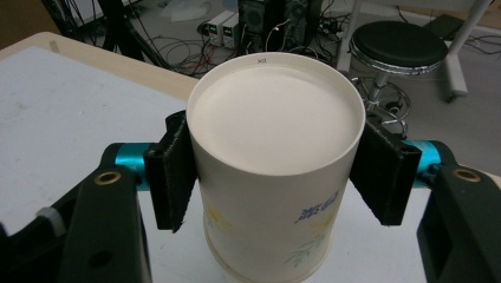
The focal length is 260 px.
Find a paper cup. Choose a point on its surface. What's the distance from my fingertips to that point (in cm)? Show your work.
Where the fingertips would meet: at (270, 156), depth: about 11.2 cm
Paper cup: at (275, 111), depth: about 9.2 cm
Ahead = object depth - fingertip depth = 9.2 - 11.2 = -2.0 cm
Right of the fingertips: about 0.0 cm
Down from the fingertips: about -1.7 cm
Total distance = sqrt(ahead^2 + right^2 + down^2) = sqrt((-2.0)^2 + 0.0^2 + (-1.7)^2) = 2.6 cm
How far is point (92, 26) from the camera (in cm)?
184.1
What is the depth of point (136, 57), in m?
1.449
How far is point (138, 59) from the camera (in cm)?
146.6
